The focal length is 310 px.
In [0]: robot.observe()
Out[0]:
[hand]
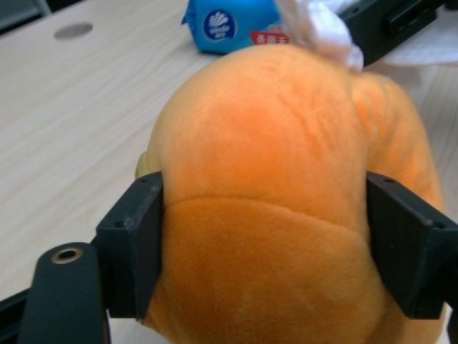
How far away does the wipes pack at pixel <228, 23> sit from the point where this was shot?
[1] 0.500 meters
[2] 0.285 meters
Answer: [2] 0.285 meters
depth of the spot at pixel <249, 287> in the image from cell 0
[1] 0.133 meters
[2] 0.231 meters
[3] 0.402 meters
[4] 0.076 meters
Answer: [4] 0.076 meters
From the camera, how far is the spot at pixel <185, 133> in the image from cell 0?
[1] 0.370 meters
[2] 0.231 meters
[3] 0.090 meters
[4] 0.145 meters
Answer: [3] 0.090 meters
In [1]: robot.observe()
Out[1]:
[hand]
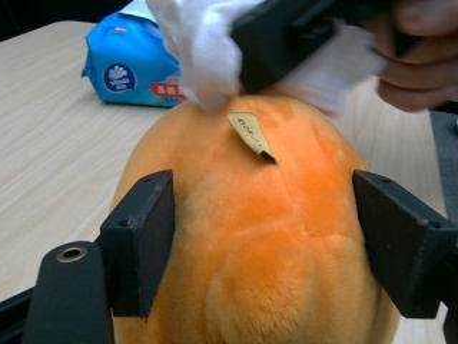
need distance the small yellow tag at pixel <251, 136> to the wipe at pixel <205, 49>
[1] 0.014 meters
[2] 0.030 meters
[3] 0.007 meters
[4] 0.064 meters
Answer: [2] 0.030 meters
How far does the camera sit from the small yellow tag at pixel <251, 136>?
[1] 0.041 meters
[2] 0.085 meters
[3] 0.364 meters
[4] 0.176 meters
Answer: [2] 0.085 meters
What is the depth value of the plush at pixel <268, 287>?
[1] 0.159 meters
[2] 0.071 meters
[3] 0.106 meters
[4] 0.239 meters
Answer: [2] 0.071 meters
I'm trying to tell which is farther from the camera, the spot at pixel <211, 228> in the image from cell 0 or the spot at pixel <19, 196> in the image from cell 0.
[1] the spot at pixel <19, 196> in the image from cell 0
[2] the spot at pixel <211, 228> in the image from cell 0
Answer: [1] the spot at pixel <19, 196> in the image from cell 0
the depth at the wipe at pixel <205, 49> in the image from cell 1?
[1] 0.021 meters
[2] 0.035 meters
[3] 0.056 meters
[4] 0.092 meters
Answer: [4] 0.092 meters
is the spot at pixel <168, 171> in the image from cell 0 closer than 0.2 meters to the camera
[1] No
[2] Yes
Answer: [2] Yes
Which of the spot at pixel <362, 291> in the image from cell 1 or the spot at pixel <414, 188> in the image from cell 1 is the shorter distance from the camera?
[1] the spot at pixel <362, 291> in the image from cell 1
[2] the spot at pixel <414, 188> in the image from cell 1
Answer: [1] the spot at pixel <362, 291> in the image from cell 1
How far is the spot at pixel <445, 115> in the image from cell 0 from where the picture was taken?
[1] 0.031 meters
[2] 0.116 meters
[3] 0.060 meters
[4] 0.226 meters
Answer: [4] 0.226 meters
